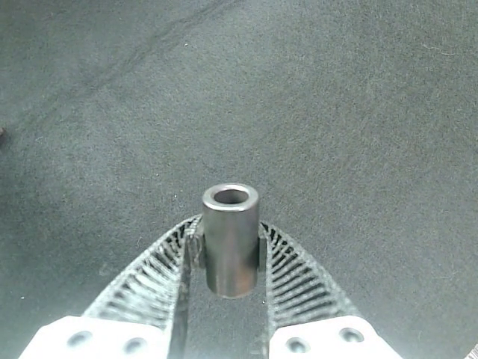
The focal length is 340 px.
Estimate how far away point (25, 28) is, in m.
0.273
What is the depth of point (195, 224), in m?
0.125
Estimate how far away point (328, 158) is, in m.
0.243
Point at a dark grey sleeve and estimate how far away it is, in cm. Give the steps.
Location: (230, 240)
Edges: (230, 183), (230, 298)
Size in pixels = 298 - 183 = 115 px
Real size: about 4.2 cm
Depth = focal length * real size / size in pixels = 340 * 4.2 / 115 = 12.4 cm
